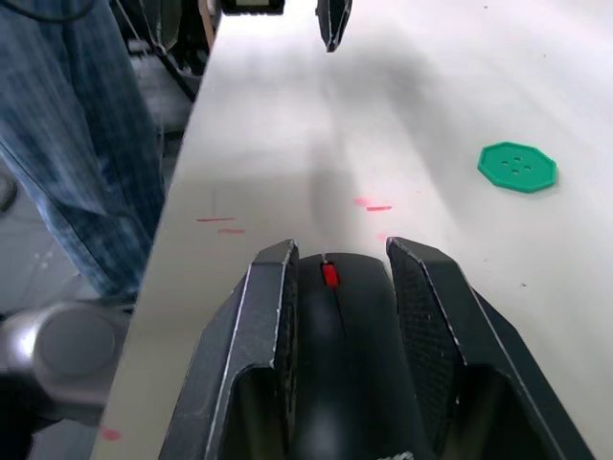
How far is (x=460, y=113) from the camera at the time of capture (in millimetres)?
281

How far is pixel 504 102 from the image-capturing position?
288mm

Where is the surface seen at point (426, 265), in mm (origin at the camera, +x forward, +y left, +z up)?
(74, -24, -8)

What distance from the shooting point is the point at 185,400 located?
5.6 cm

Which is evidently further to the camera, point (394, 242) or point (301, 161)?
point (301, 161)

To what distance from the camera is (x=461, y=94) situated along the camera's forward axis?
0.983 feet

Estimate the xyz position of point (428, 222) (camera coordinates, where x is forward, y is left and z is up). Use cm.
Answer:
(20.9, -7.0, 0.0)

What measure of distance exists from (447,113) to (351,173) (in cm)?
10.2

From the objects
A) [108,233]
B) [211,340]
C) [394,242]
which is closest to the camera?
[211,340]

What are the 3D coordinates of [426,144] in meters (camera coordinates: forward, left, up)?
(0.258, -0.085, 0.055)

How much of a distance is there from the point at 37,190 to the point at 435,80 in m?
0.747

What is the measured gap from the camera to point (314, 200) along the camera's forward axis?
228 mm

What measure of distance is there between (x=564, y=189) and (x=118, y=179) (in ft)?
2.829

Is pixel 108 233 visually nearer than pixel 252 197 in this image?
No

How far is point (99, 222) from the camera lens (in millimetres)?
847

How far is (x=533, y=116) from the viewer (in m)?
0.272

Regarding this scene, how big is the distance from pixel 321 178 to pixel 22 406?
30.2cm

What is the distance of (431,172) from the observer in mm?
239

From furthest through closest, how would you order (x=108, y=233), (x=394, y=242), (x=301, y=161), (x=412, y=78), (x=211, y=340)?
(x=108, y=233)
(x=412, y=78)
(x=301, y=161)
(x=394, y=242)
(x=211, y=340)

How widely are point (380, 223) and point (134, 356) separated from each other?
0.466 ft

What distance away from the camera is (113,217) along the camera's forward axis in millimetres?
855

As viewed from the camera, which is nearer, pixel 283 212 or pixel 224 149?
pixel 283 212

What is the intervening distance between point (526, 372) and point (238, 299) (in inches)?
1.96
